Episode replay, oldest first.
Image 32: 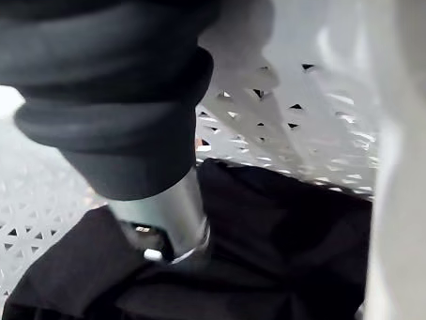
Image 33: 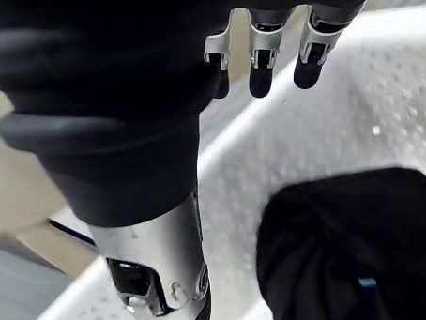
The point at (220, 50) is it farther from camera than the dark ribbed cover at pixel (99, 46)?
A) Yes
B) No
A
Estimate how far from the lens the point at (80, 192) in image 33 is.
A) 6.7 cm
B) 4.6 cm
A
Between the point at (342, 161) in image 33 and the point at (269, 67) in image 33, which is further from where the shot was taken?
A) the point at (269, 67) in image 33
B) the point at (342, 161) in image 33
B
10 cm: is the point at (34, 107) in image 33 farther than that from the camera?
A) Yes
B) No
B
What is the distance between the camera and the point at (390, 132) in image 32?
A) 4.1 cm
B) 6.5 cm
B
